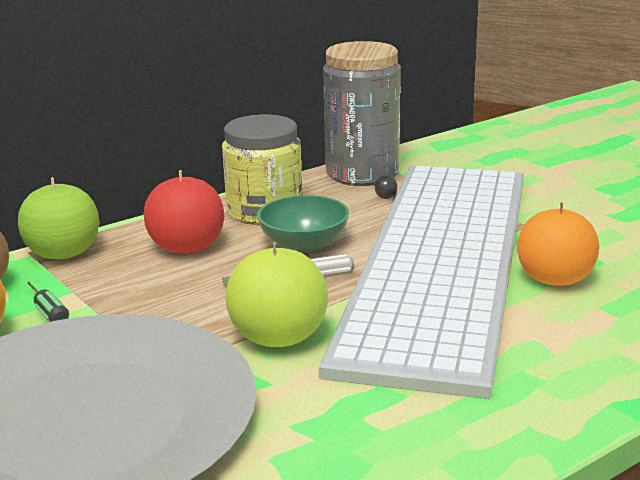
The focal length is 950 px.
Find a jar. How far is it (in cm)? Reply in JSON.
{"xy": [361, 112], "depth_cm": 103.3}
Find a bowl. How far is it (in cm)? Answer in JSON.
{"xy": [303, 219], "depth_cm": 96.5}
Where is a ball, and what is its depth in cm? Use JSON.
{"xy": [385, 187], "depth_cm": 102.4}
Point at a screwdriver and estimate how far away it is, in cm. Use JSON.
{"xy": [49, 304], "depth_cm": 80.6}
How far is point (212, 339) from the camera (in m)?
0.747
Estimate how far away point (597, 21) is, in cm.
322.7
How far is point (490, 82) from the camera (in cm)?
350.4
